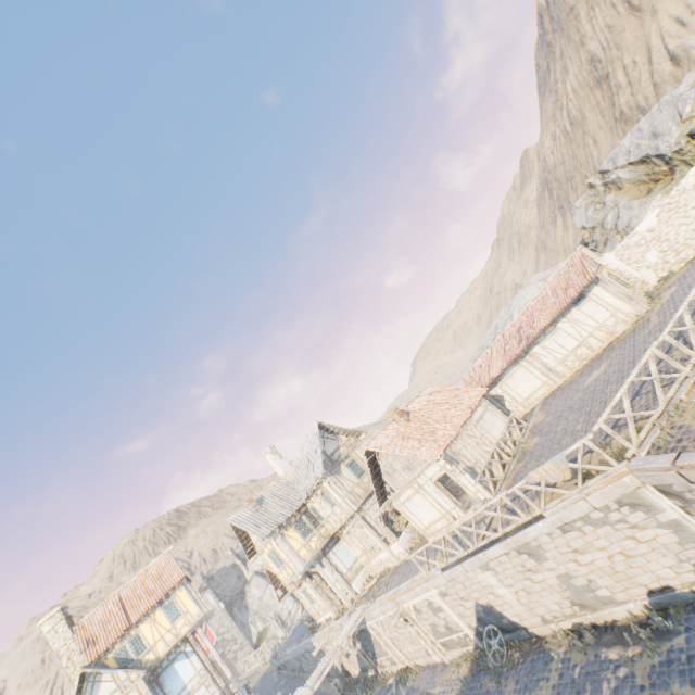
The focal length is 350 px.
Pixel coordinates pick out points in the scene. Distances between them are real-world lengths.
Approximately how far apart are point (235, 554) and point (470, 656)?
5821 centimetres

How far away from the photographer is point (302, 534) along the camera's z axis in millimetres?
24078

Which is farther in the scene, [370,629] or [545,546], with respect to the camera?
[370,629]

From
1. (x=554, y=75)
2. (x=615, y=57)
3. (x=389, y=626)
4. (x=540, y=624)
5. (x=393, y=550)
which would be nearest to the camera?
(x=540, y=624)

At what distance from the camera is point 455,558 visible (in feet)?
45.2

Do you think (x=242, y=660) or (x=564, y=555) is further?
(x=242, y=660)

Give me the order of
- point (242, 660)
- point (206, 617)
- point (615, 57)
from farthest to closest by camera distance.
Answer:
point (242, 660), point (615, 57), point (206, 617)

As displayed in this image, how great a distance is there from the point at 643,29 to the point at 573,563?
180ft

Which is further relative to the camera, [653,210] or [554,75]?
[554,75]

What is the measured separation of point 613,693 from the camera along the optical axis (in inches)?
348

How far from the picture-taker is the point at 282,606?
5497 cm

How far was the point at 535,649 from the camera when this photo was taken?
39.5 ft

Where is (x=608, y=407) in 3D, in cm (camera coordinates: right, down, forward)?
(705, 163, 938)

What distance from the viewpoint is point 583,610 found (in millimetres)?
10969

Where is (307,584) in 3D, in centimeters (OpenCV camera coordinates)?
(-311, 1861, 2725)

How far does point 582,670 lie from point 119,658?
27.9 m

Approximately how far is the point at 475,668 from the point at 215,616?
54067 millimetres

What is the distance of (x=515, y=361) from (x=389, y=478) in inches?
432

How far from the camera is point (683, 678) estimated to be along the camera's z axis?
25.6 feet

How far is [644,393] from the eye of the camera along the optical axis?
37.0 ft

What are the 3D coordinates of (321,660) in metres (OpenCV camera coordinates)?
(-1.35, 16.61, 18.42)

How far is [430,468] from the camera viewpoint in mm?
17562

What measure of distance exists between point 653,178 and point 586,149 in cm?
3598
